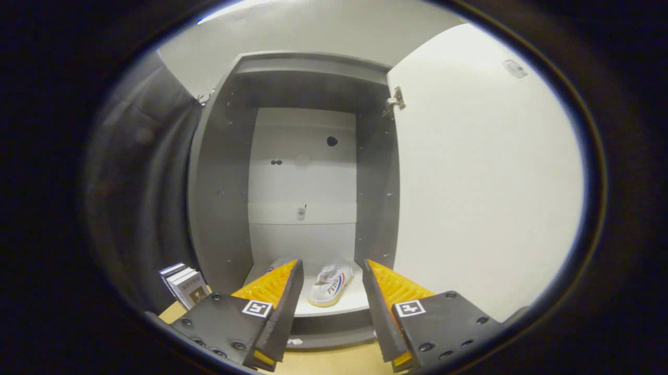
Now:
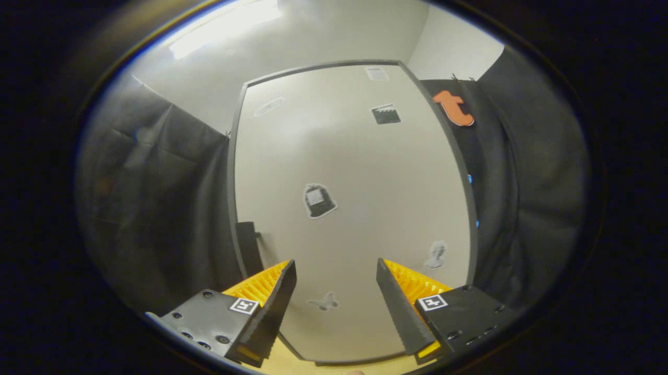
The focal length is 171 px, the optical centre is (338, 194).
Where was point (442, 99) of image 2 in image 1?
hidden
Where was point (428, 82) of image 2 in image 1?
hidden
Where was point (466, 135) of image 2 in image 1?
hidden
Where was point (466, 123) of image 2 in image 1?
hidden
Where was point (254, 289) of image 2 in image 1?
on the gripper
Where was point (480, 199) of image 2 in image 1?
hidden
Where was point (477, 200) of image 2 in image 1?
hidden
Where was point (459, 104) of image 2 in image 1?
hidden
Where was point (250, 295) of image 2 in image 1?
on the gripper
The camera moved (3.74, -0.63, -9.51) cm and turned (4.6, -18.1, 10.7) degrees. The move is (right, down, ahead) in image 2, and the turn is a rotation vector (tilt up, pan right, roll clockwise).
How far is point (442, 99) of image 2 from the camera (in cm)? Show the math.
Match in image 1: hidden, so can't triangulate
Depth by eye ≈ 69.3 cm
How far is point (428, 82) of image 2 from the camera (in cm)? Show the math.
Match in image 1: hidden, so can't triangulate
Depth by eye ≈ 72.3 cm
